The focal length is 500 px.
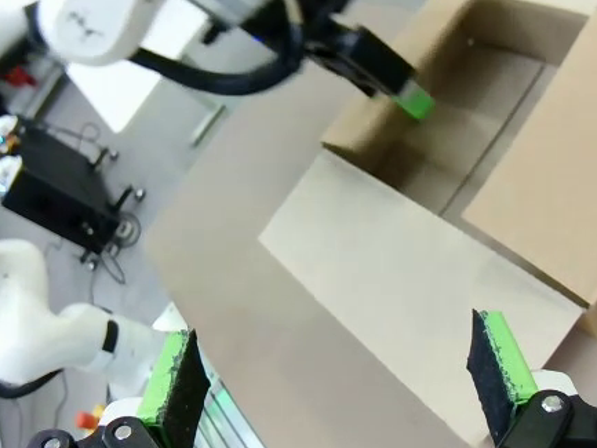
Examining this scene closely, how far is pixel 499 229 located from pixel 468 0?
0.284m

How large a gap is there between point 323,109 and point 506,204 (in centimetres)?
44.9

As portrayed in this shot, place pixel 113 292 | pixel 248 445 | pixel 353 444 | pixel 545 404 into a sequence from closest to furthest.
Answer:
pixel 545 404 < pixel 353 444 < pixel 248 445 < pixel 113 292

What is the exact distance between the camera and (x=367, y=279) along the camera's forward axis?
45.8 cm

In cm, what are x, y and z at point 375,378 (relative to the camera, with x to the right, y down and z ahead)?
(8.2, 16.6, 51.8)

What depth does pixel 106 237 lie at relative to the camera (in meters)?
2.701

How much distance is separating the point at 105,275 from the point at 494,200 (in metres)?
2.736

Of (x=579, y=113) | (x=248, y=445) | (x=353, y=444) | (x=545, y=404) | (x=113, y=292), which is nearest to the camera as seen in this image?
(x=545, y=404)

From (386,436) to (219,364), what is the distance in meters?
0.273

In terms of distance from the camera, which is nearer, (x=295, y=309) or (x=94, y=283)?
(x=295, y=309)

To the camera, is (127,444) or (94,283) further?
(94,283)

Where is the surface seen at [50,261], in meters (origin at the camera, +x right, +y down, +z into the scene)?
(-1.806, 0.273, 3.356)

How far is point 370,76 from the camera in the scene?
0.368 meters

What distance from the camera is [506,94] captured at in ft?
1.822

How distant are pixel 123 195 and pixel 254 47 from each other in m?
1.164

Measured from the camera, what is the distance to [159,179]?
111.98 inches

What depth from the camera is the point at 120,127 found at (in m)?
1.432

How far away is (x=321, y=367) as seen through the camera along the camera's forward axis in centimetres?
56.7

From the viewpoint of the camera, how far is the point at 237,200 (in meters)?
0.795

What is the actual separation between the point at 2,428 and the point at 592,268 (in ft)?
12.090

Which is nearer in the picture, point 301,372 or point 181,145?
point 301,372

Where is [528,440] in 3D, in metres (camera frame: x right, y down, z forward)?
(0.043, 0.041, 0.082)

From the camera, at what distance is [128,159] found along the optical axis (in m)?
3.214
